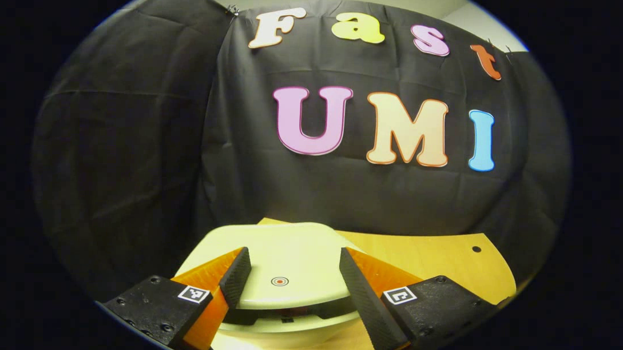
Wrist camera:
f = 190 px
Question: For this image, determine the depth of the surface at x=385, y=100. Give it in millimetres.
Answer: 587 mm

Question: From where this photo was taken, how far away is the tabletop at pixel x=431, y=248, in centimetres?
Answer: 61.3 cm

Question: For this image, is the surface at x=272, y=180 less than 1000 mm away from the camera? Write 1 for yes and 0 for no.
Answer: 1

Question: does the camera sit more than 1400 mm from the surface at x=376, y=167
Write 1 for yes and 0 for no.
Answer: 0

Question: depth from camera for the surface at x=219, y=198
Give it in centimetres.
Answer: 85.6 cm

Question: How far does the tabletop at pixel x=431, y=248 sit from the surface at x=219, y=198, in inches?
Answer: 42.2 in

